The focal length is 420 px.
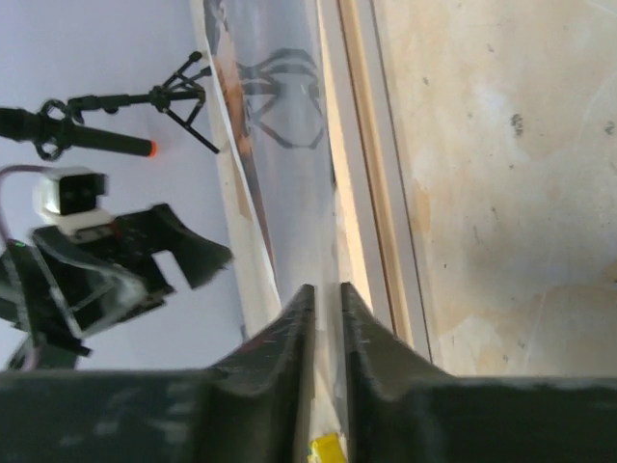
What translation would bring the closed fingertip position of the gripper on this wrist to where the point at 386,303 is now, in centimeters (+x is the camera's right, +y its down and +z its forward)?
(2.5, 0.8, 2.1)

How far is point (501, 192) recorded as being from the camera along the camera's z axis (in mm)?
116

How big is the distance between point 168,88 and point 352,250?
57.9 cm

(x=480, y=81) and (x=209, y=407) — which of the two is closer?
(x=209, y=407)

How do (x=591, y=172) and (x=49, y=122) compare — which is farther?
(x=49, y=122)

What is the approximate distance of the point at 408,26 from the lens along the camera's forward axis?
0.474 feet

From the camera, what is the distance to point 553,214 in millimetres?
100

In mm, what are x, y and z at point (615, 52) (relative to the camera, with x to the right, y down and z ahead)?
(62, -36, 79)

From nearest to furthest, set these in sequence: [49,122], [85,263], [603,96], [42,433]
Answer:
[42,433], [603,96], [85,263], [49,122]

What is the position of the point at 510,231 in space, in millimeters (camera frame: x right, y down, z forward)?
(58, 0, 115)

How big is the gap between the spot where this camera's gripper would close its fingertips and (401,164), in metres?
0.059

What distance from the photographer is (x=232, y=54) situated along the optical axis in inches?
17.36

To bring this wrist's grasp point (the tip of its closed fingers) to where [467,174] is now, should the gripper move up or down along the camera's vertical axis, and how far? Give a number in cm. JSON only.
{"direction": "up", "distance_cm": 4.0}

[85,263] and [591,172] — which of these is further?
[85,263]

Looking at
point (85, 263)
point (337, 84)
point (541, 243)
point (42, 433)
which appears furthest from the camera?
point (85, 263)

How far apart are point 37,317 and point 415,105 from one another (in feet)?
1.443

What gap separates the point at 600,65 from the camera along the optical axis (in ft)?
0.270

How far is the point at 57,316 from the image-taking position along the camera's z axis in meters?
0.445

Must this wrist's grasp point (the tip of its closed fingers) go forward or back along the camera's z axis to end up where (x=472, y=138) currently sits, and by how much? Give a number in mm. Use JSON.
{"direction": "back", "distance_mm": 26}

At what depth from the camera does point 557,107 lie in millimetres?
94

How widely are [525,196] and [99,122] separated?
777 mm

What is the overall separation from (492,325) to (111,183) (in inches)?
31.08

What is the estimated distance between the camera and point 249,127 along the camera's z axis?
0.419m

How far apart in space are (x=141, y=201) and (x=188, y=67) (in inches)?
10.50

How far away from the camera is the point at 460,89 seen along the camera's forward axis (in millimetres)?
125

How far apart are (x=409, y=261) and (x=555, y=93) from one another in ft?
0.292

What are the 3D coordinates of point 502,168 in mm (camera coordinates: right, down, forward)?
(55, -18, 114)
